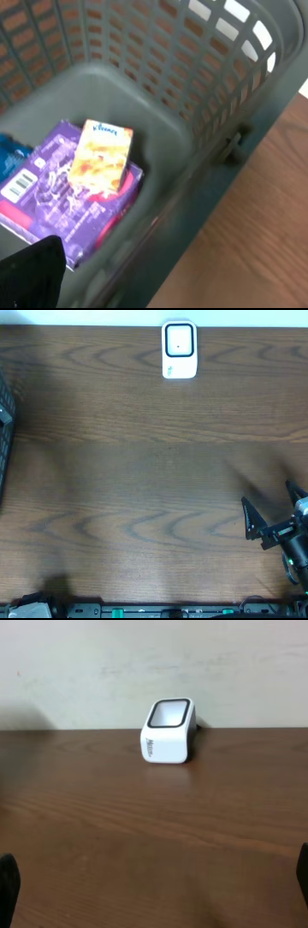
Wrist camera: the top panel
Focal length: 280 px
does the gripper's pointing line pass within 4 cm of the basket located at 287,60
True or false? False.
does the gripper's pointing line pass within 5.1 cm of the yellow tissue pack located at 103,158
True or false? False.
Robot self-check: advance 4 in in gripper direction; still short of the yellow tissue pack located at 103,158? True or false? True.
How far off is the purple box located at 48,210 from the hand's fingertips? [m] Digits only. 0.246
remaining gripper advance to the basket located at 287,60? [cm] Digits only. 14.0
